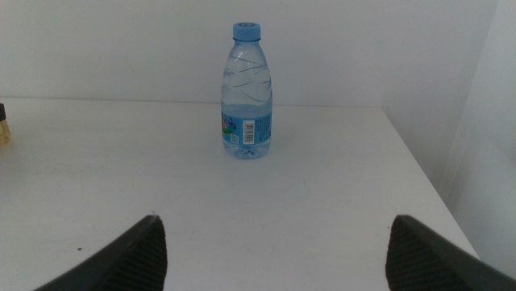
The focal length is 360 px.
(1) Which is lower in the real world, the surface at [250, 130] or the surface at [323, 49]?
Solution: The surface at [250, 130].
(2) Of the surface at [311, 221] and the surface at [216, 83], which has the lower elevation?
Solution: The surface at [311, 221].
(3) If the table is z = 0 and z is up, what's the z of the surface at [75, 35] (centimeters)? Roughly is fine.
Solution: Roughly 11 cm.
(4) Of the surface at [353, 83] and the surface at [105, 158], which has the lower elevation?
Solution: The surface at [105, 158].
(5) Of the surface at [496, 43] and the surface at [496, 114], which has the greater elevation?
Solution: The surface at [496, 43].
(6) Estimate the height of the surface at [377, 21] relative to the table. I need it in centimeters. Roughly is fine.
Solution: Roughly 15 cm.
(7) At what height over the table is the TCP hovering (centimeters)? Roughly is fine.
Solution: Roughly 16 cm.
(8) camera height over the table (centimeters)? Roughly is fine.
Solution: Roughly 25 cm.
